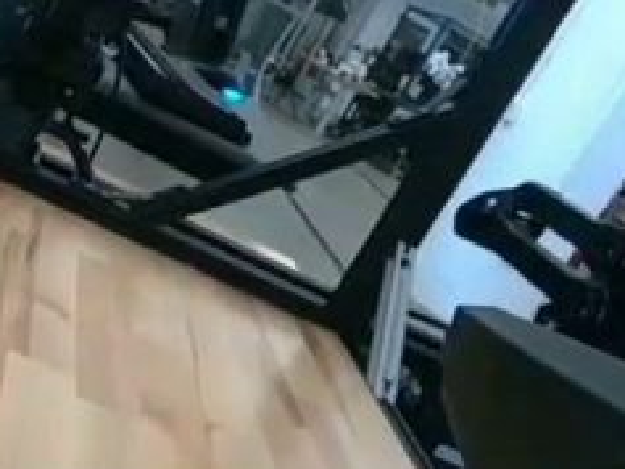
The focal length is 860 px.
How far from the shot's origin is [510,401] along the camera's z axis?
3.85 inches

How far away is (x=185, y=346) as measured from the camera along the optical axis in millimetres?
614

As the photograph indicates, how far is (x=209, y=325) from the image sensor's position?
677 millimetres

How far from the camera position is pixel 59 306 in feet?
1.817

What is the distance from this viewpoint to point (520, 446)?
0.318 ft

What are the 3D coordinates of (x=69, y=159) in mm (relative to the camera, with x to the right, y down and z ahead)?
(-223, -69, 761)

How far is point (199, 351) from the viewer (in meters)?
0.622

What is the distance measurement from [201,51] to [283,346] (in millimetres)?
263

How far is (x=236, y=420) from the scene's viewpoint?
1.832ft

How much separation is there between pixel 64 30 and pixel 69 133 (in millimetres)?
104

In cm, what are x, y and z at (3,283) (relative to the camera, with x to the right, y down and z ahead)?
(-20.2, 3.3, 53.8)

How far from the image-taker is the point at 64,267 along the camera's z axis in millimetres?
614

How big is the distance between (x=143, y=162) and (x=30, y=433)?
0.524 metres

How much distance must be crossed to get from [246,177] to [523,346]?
700mm

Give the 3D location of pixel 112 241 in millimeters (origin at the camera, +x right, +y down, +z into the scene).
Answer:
(-173, 6, 724)

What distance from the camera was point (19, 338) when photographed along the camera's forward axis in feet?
1.603
